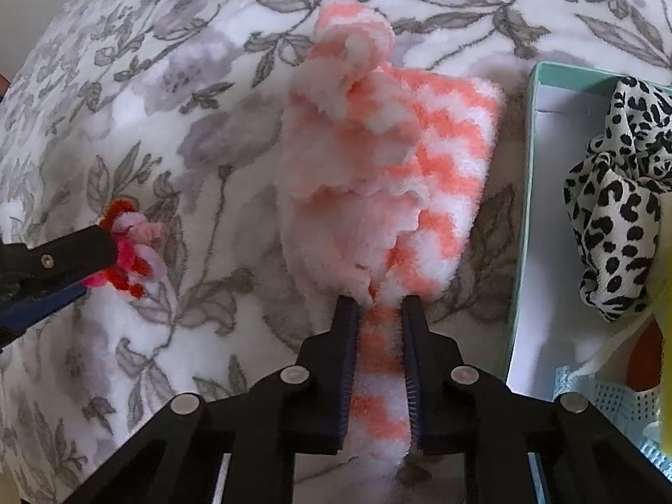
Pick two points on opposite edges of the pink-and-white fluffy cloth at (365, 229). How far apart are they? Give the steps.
Actual size ≈ 6.6 cm
Edge pixels: (278, 206), (460, 254)
Apparent size = √((460 − 278)² + (254 − 206)²) = 188 px
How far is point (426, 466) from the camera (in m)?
0.107
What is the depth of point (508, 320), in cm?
12.0
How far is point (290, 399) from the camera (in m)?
0.068
